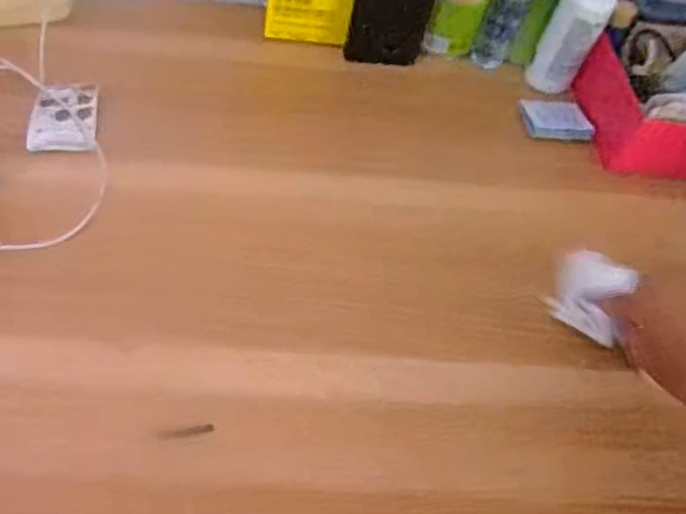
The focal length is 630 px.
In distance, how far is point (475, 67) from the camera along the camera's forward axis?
66.0cm

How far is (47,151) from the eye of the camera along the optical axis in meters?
0.50

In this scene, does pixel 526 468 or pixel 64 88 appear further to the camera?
pixel 64 88

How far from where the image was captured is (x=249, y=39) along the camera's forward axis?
0.63 m

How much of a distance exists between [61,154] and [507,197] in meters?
0.39

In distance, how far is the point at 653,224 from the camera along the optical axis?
571mm

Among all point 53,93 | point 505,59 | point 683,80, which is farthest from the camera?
point 505,59

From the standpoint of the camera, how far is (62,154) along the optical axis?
50.0cm

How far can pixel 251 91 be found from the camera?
0.62m

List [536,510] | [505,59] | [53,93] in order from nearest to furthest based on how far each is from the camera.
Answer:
[536,510] < [53,93] < [505,59]

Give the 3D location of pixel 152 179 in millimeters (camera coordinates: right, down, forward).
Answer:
(-175, -70, 555)

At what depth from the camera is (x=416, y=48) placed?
635mm

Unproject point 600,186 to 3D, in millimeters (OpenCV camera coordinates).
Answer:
(217, -59, 590)

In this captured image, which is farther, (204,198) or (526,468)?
(204,198)

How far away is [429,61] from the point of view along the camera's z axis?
2.131 ft

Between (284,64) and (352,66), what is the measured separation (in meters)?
0.07

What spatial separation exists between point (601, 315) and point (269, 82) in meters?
0.36

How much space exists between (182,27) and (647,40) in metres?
0.43

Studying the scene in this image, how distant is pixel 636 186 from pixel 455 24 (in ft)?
0.71

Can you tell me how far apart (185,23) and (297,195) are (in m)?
0.22

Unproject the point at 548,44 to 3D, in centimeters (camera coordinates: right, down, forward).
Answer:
(18.0, -19.1, 61.7)

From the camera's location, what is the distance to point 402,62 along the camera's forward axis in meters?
0.64
